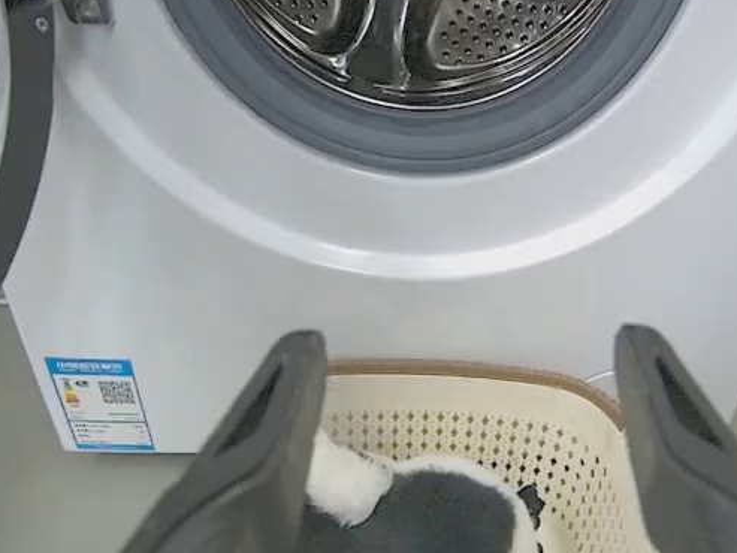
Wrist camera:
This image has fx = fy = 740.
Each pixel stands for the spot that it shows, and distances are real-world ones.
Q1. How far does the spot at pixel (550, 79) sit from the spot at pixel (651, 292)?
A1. ~18.4 cm.

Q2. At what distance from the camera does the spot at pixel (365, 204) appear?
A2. ~55.0 cm.

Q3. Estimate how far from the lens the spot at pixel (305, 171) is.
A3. ~54.0 cm.

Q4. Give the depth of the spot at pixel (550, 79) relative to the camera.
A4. ~50.1 cm.

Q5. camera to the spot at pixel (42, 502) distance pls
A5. ~69.5 cm.

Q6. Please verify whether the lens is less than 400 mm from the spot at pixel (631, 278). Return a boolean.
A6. False

